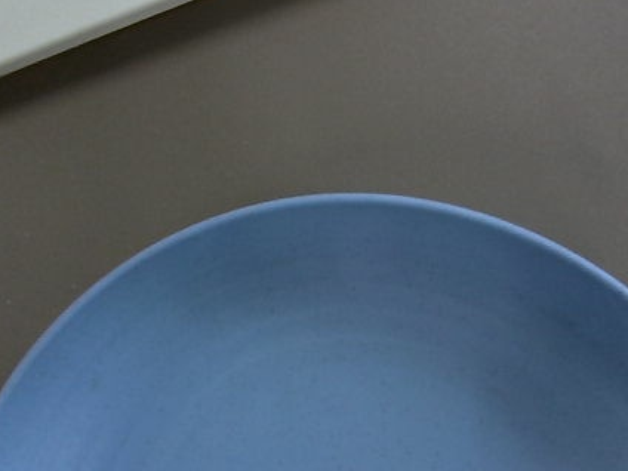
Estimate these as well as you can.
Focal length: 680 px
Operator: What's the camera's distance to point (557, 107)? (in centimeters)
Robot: Around 20.7 centimeters
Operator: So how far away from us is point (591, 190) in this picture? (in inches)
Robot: Around 7.9 inches
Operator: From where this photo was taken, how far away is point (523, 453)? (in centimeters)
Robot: Around 18.8 centimeters
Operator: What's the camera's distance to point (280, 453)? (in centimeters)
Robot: Around 20.3 centimeters
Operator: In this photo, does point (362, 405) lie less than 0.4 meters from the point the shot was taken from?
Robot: Yep
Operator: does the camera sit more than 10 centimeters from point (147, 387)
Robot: Yep
